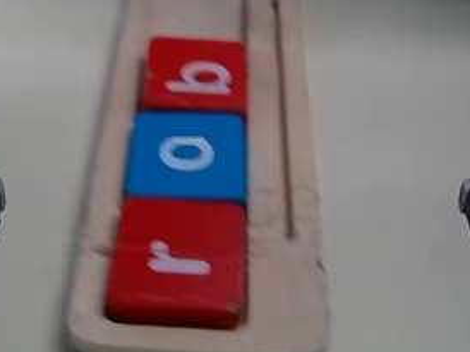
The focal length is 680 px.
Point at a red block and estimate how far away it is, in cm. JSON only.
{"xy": [180, 249], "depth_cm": 16.2}
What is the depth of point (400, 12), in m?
0.246
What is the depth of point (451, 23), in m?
0.242
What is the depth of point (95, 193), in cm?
18.1
